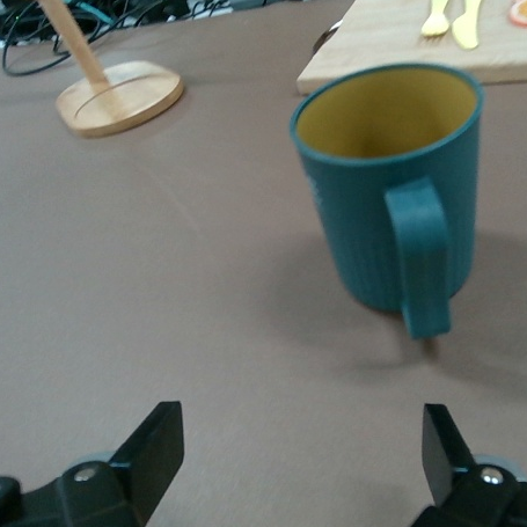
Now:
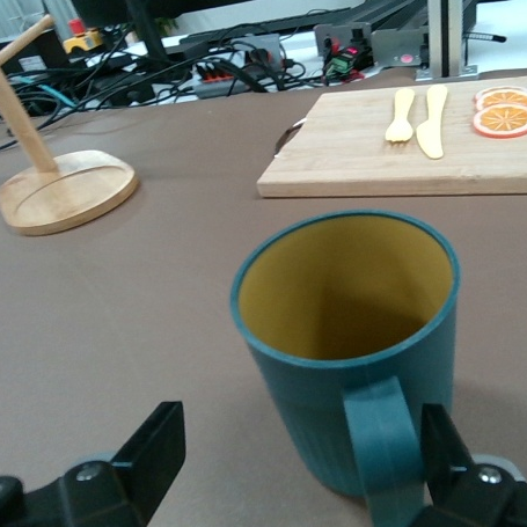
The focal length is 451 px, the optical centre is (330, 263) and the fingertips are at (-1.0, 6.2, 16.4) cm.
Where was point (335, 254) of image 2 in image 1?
[375, 102]
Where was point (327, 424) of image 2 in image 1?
[370, 228]
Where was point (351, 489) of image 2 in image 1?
[388, 302]
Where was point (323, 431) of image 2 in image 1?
[366, 238]
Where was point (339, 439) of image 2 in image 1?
[380, 243]
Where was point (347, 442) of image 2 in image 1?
[388, 236]
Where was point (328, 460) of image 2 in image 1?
[369, 272]
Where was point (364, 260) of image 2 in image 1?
[400, 109]
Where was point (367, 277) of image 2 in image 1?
[403, 123]
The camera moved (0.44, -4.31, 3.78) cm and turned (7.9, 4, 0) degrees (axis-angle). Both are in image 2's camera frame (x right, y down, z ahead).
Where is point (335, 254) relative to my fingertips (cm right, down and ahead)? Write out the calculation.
Same point in image 1: (375, 102)
Lens distortion: small
With the camera's turn undone = (375, 102) rotated by (-7.9, -4, 0) degrees = (342, 170)
Shift in y = 170 - 254 = -84 px
Pixels from centre = 170 - 263 = -93 px
Depth = (focal length · move down - pixels from centre · move ahead) / shift = (451 · (-4.31) - (-93) · 3.78) / (-84) = (-1943.81 - (-351.54)) / (-84) = -1592.27 / (-84) = 19.0 cm
Right of the camera = (x - centre x) · depth / focal length = (335 - 330) · 19.0 / 451 = 0.2 cm
Down from the camera = (y - centre y) · depth / focal length = (254 - 263) · 19.0 / 451 = -0.4 cm
From the fingertips = (right, down, depth) - fingertips = (0.2, -0.4, 19.0) - (-1.0, 6.2, 16.4) = (1.2, -6.6, 2.6) cm
Is that point where the fingertips would close? no
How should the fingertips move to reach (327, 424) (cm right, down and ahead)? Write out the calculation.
Same point in image 1: (370, 228)
Lens distortion: small
With the camera's turn undone = (370, 228) rotated by (-7.9, -4, 0) degrees = (338, 290)
Shift in y = 290 - 424 = -134 px
Pixels from centre = 290 - 263 = 27 px
Depth = (focal length · move down - pixels from centre · move ahead) / shift = (451 · (-4.31) - 27 · 3.78) / (-134) = (-1943.81 - 102.06) / (-134) = -2045.87 / (-134) = 15.3 cm
Right of the camera = (x - centre x) · depth / focal length = (327 - 330) · 15.3 / 451 = -0.1 cm
Down from the camera = (y - centre y) · depth / focal length = (424 - 263) · 15.3 / 451 = 5.5 cm
From the fingertips = (right, down, depth) - fingertips = (-0.1, 5.5, 15.3) - (-1.0, 6.2, 16.4) = (0.9, -0.7, -1.1) cm
Is that point where the fingertips would close? yes
